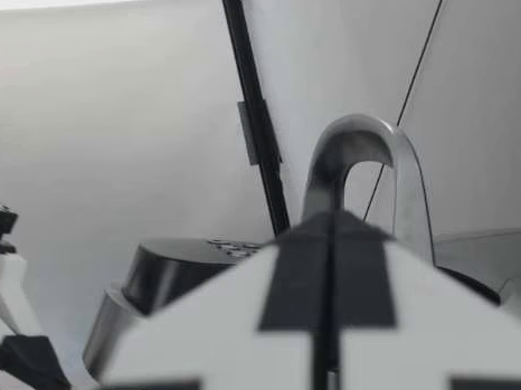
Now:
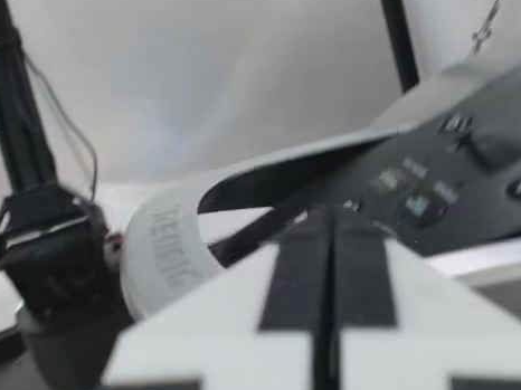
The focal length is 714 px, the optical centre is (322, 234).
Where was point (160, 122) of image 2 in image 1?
[68, 340]
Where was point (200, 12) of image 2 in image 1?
[117, 247]
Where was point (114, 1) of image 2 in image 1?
[42, 233]
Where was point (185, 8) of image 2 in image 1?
[103, 242]
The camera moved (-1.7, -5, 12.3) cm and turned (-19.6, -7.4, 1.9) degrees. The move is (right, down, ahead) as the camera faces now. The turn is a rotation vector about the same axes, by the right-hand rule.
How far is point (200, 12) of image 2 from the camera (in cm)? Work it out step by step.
Match in image 1: (117, 247)
Lens distortion: small
With the camera's turn undone = (117, 247) rotated by (19.6, 7.4, -1.9) degrees = (203, 3)
Shift in y = 3 - 12 = -9 px, too small to triangulate
Depth by eye ≈ 83.3 cm
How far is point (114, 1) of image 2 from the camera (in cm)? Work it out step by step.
Match in image 1: (42, 233)
Lens distortion: small
With the camera's turn undone = (42, 233) rotated by (19.6, 7.4, -1.9) degrees = (128, -8)
Shift in x = 128 - 114 = 14 px
Pixels from centre = 128 - 322 = -194 px
Depth = (focal length · move right - pixels from centre · move ahead) / shift = (714 · (-1.7) - (-194) · 12.3) / 14 = (-1213.8 - (-2386.2)) / 14 = 1172.4 / 14 = 83.7 cm
